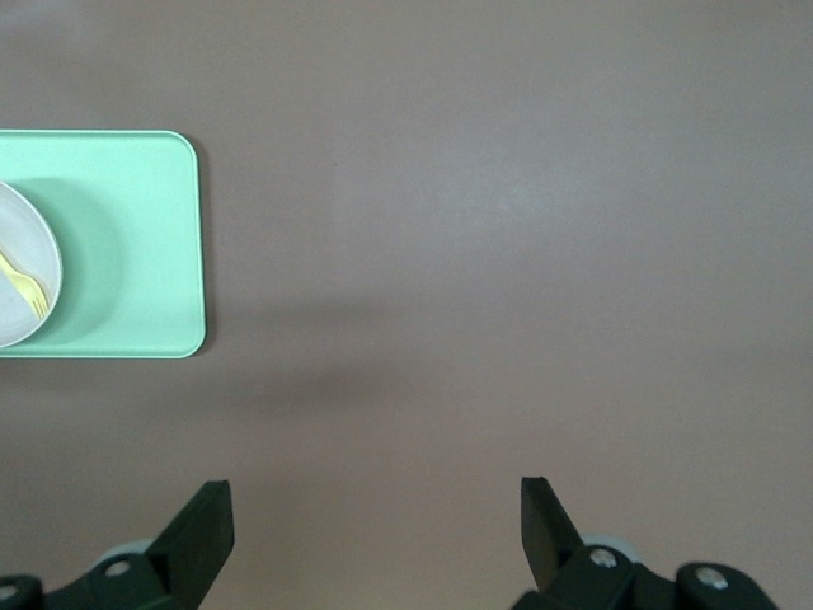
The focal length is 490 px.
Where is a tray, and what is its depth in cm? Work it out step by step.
Pixel: (117, 197)
Edges: (102, 131), (102, 357)
Size in the image = 357 - 131 = 226 px
Real size ~ 26.8 cm
Depth = focal length * real size / size in the image = 490 * 26.8 / 226 = 58.1 cm
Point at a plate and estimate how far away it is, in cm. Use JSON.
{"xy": [29, 247], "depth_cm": 57.8}
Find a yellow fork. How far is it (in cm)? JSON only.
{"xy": [23, 282], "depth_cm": 58.2}
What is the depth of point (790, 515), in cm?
62.4
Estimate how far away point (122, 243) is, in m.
0.58
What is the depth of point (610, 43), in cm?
55.0
